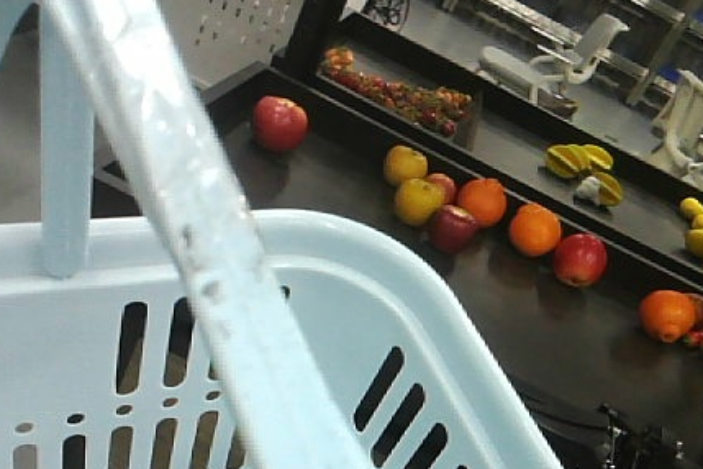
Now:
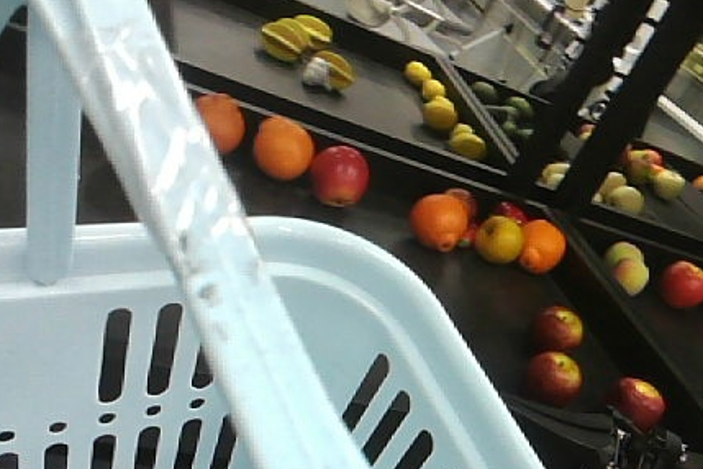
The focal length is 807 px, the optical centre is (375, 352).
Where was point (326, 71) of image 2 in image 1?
[598, 188]
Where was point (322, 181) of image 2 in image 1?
[562, 261]
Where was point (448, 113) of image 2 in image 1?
out of view
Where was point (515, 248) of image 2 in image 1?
out of view
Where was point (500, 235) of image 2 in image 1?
out of view
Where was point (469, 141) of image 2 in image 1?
out of view
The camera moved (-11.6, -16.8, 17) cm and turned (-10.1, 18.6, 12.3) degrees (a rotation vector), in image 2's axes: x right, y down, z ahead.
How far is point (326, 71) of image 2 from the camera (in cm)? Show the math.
Same point in image 1: (598, 188)
Lens distortion: small
With the camera's turn undone = (598, 188) rotated by (10.1, -18.6, -12.3) degrees = (280, 22)
Parallax in y = 22 − 71 = -49 px
Pixels from centre = 22 − 352 = -330 px
Depth = (focal length × move down − pixels from centre × move ahead) / parallax = (807 × (-16.8) − (-330) × 17) / (-49) = (-13557.6 − (-5610)) / (-49) = -7947.6 / (-49) = 162.2 cm
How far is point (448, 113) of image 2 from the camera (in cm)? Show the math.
Same point in image 1: out of view, so can't triangulate
Estimated depth ≈ 177.0 cm
